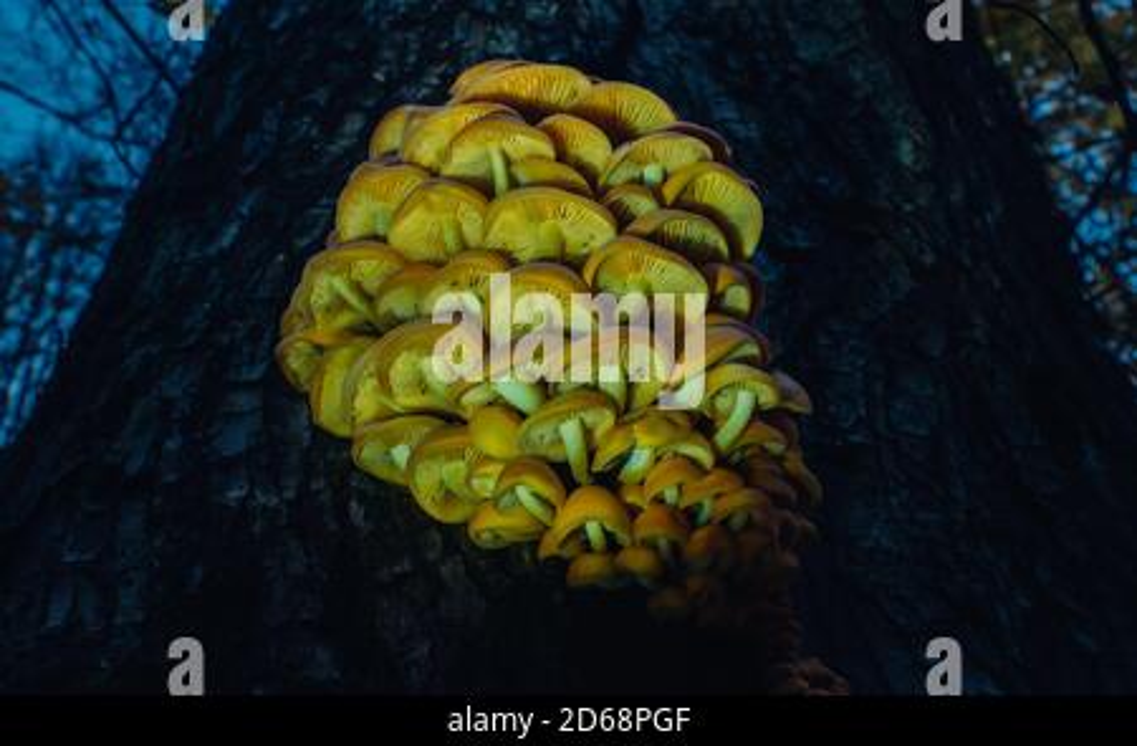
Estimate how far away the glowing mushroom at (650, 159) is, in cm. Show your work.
Endpoints: (600, 186), (700, 139)
Actual size ≈ 4.4 cm
Size in the image = √((700 - 600)² + (186 - 139)²) = 110 px
Focal length ≈ 1740 px
Depth = focal length × actual size / size in the image = 1740 × 4.4 / 110 = 69.6 cm
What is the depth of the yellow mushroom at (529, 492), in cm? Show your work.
Endpoints: (499, 474), (563, 503)
Actual size ≈ 2.6 cm
Size in the image = √((563 - 499)² + (503 - 474)²) = 70 px
Depth = focal length × actual size / size in the image = 1740 × 2.6 / 70 = 64.6 cm
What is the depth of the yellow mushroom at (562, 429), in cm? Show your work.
Endpoints: (610, 397), (574, 480)
Actual size ≈ 3.4 cm
Size in the image = √((610 - 574)² + (480 - 397)²) = 90 px
Depth = focal length × actual size / size in the image = 1740 × 3.4 / 90 = 65.7 cm
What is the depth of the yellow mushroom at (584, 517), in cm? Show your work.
Endpoints: (540, 540), (630, 540)
Actual size ≈ 3.3 cm
Size in the image = 630 - 540 = 90 px
Depth = focal length × actual size / size in the image = 1740 × 3.3 / 90 = 63.8 cm
